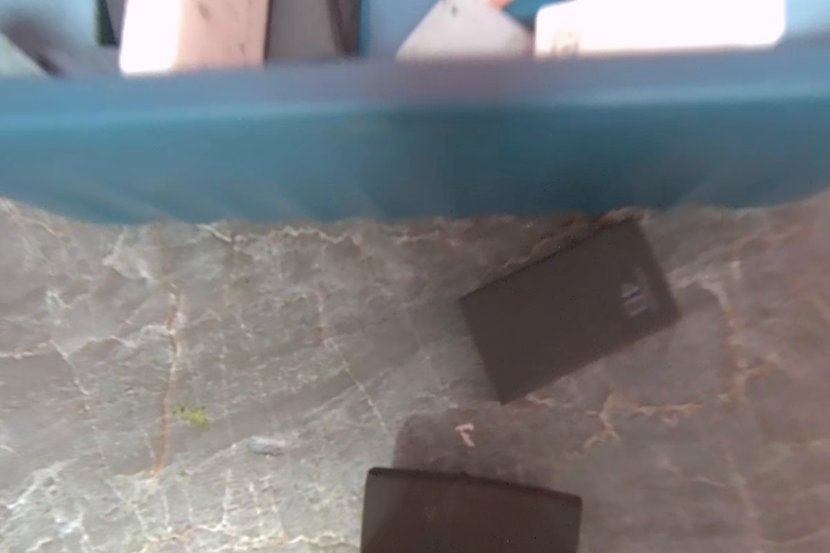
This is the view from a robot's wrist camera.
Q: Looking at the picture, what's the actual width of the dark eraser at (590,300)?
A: About 2.4 centimeters.
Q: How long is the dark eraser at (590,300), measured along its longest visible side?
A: About 4.4 centimeters.
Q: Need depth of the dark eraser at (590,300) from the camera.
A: About 10.3 centimeters.
